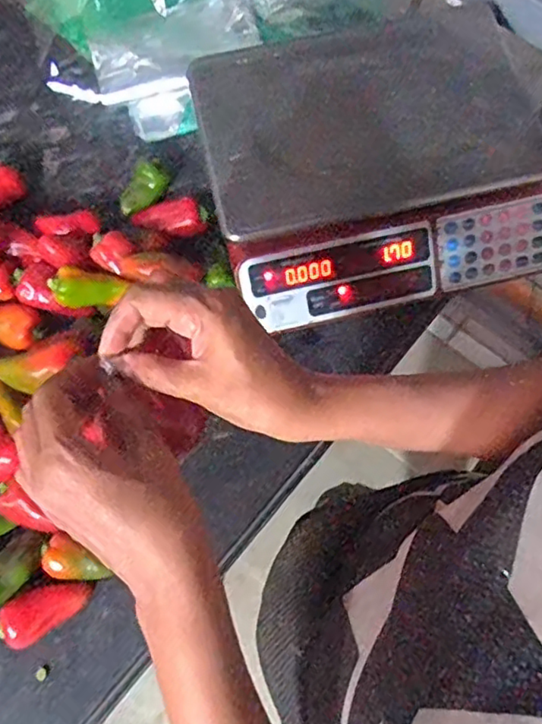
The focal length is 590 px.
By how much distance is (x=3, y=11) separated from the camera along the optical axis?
76.7 cm

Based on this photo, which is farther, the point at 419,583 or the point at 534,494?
the point at 419,583

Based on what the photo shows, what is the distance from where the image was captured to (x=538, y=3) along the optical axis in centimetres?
67.2

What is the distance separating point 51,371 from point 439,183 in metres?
0.433

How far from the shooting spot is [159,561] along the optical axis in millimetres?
304

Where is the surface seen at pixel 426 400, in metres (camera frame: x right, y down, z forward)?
(0.092, 0.023, 0.353)

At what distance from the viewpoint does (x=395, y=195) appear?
24.28 inches

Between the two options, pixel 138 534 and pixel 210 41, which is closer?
pixel 138 534

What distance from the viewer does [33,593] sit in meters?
0.570

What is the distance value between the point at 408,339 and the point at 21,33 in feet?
2.047

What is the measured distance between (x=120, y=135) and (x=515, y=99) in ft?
1.499

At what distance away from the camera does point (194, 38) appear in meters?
0.744

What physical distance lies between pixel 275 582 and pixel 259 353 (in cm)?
20.9

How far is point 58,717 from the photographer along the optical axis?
572 mm

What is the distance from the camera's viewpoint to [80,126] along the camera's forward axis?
2.407ft

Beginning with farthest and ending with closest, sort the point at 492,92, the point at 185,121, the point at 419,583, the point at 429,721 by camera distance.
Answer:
the point at 185,121
the point at 492,92
the point at 419,583
the point at 429,721

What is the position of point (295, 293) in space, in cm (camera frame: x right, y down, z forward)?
(2.6, -7.2, 62.3)

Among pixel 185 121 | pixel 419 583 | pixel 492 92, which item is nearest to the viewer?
pixel 419 583

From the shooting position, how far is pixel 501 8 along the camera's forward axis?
711mm

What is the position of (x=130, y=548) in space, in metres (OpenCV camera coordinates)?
(-0.071, 0.095, 0.305)

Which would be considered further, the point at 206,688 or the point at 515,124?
the point at 515,124

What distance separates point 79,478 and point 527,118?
0.573m

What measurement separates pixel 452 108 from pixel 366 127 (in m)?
0.091
